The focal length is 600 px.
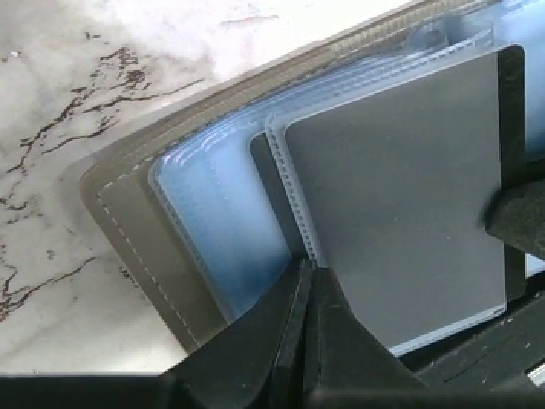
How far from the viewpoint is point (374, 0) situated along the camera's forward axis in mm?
124

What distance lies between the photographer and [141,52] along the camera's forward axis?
4.50 inches

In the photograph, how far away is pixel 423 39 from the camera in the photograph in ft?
0.417

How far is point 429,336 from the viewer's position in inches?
6.93

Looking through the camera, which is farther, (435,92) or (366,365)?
(435,92)

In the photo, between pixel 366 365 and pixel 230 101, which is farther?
pixel 230 101

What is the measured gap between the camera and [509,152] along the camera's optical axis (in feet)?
0.473

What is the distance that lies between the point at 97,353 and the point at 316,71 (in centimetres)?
8.5

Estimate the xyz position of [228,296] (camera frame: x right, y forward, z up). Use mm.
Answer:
(-10, 144, -22)

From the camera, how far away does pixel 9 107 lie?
11.2 cm

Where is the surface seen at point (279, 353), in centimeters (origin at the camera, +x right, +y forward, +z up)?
(0.1, 8.9, -2.2)

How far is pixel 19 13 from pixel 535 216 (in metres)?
0.118

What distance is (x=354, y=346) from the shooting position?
0.297 ft

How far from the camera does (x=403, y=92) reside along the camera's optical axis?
0.417ft

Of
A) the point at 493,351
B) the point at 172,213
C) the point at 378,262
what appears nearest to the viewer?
the point at 172,213

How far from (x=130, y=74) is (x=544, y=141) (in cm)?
10.1

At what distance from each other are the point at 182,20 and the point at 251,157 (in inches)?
1.18

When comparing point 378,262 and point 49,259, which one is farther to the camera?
point 378,262

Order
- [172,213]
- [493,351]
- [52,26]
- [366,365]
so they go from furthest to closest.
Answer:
[493,351], [172,213], [52,26], [366,365]

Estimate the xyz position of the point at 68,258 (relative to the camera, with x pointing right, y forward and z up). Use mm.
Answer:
(-43, 132, -11)

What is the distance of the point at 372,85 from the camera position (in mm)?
125

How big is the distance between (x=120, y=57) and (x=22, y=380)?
0.088m

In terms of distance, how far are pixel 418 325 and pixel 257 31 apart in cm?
9.8
